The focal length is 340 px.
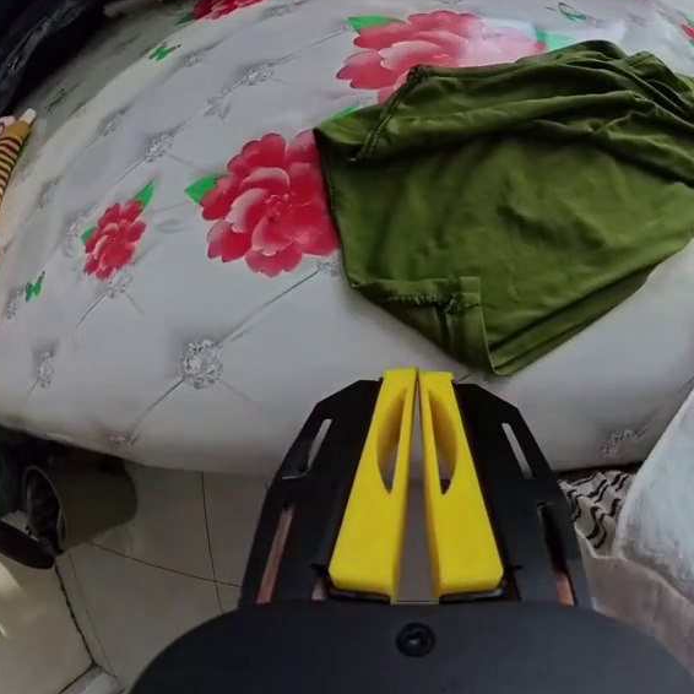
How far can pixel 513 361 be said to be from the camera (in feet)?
0.808

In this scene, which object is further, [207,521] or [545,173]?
[207,521]

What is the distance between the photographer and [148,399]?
307mm

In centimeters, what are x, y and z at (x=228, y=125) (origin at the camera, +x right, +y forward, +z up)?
(-14.8, 35.0, 25.3)

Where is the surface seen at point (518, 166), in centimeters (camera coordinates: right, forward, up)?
(15.0, 26.7, 17.3)

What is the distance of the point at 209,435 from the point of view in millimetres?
298

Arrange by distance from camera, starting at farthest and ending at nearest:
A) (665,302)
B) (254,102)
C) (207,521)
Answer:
(207,521)
(254,102)
(665,302)

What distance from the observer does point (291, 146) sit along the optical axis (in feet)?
1.071

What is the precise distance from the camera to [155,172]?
36.1 centimetres

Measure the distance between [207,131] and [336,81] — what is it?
15.8cm

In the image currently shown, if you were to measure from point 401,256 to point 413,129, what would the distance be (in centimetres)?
12.6

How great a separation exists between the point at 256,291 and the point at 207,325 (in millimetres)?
54

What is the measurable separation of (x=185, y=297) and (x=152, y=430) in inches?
5.15

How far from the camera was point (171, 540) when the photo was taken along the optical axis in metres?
1.127

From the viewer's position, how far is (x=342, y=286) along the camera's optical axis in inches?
11.26

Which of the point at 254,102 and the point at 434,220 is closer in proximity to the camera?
the point at 434,220

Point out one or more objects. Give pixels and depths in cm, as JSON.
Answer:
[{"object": "green vest", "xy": [530, 189], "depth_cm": 26.2}, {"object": "floral bed", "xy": [136, 314], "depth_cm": 32.3}]

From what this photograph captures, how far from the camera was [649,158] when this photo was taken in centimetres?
23.7
